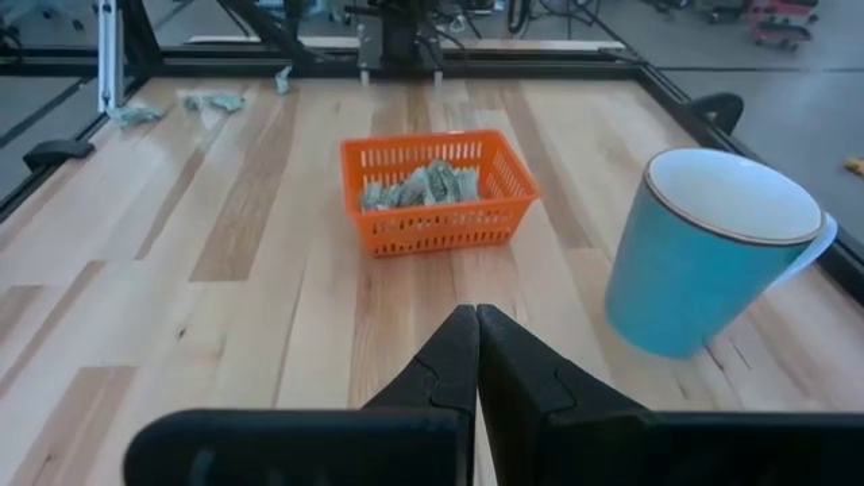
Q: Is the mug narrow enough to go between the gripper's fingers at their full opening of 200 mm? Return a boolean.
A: True
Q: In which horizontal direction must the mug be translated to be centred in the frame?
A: Left
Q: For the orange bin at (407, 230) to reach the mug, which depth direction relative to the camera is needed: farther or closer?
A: Closer
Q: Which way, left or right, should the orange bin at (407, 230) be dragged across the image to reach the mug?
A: Right
